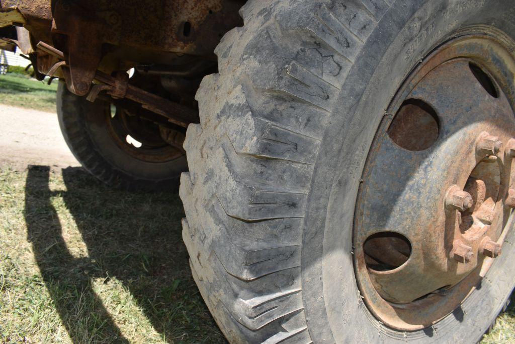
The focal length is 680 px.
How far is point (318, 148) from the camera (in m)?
1.758
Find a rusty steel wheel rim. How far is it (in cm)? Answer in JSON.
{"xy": [141, 136], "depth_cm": 326.7}
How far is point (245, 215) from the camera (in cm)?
175.1
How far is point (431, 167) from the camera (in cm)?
194.6
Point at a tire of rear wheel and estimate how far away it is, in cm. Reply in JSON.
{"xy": [107, 150], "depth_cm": 322.9}
